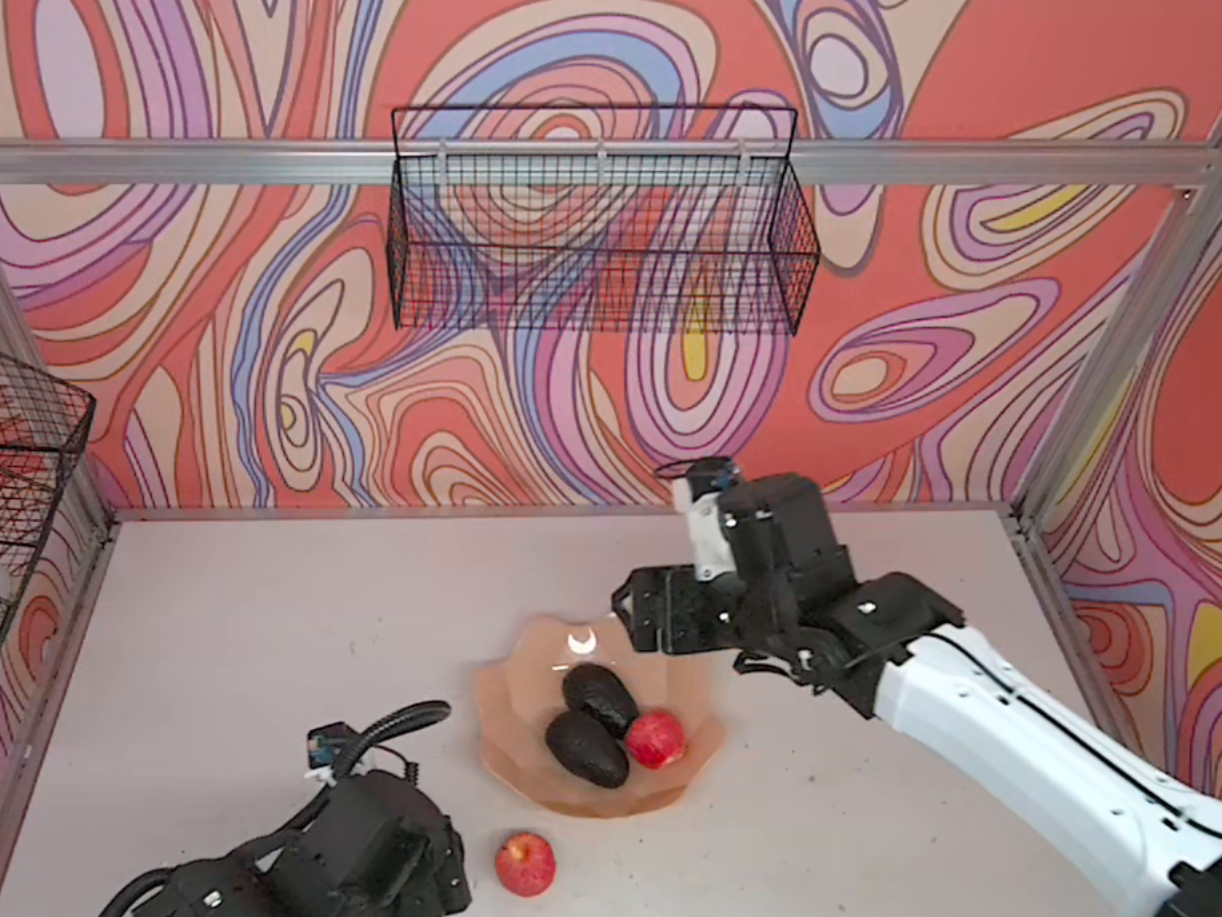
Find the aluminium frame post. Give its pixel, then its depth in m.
(1211, 192), 0.934 m
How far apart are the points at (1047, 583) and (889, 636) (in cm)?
80.7
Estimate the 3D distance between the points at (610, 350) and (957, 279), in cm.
37.9
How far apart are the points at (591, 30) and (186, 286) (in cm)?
48.4
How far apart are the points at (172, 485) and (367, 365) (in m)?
0.322
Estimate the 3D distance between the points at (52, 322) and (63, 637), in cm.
36.3
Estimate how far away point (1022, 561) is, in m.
1.227
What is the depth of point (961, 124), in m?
0.931
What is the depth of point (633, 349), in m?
1.114
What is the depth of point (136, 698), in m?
1.370
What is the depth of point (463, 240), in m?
1.016
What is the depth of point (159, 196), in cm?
96.3
